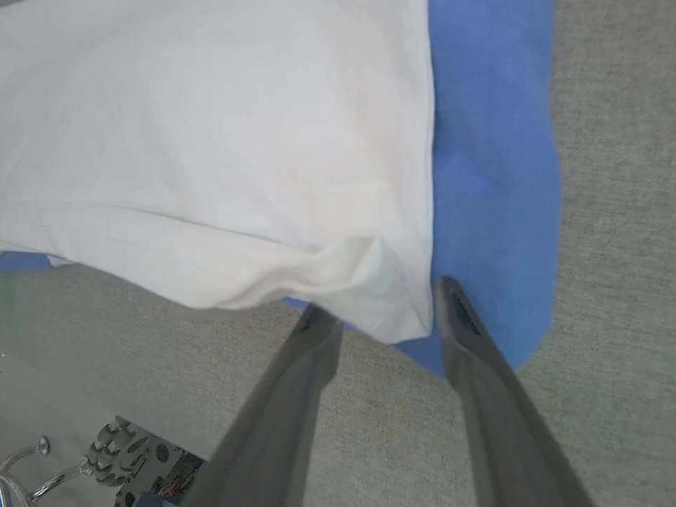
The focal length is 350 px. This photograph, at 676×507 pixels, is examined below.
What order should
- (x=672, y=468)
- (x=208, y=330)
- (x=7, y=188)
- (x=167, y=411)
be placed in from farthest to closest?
1. (x=7, y=188)
2. (x=167, y=411)
3. (x=208, y=330)
4. (x=672, y=468)

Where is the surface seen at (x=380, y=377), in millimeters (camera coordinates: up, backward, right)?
(-46, -126, 16)

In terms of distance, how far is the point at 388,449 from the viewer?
0.126 metres

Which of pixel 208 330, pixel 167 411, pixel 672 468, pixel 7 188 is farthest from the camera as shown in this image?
pixel 7 188

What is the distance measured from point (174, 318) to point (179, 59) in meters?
0.120

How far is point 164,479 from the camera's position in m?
0.490

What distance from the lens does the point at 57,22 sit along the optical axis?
0.224 meters

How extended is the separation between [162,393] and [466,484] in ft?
0.517

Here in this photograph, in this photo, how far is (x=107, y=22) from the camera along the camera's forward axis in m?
0.192

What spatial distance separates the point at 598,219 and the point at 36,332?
327 millimetres

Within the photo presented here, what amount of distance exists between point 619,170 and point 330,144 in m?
0.092

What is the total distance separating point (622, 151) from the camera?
0.291 feet

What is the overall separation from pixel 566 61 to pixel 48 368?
1.095ft

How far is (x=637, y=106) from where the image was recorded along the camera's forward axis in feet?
0.286

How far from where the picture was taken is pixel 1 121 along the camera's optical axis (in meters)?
0.243

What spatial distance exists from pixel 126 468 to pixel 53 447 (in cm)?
71.0

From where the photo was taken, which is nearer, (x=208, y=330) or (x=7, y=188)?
(x=208, y=330)

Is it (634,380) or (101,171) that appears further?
(101,171)

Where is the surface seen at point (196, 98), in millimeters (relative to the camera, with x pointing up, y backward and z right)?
(68, -157, -61)

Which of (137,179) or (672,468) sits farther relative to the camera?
(137,179)

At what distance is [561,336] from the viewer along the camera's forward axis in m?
0.096

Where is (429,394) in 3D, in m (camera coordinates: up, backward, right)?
(-0.049, -0.117, 0.032)

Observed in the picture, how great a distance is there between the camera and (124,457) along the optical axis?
504 mm
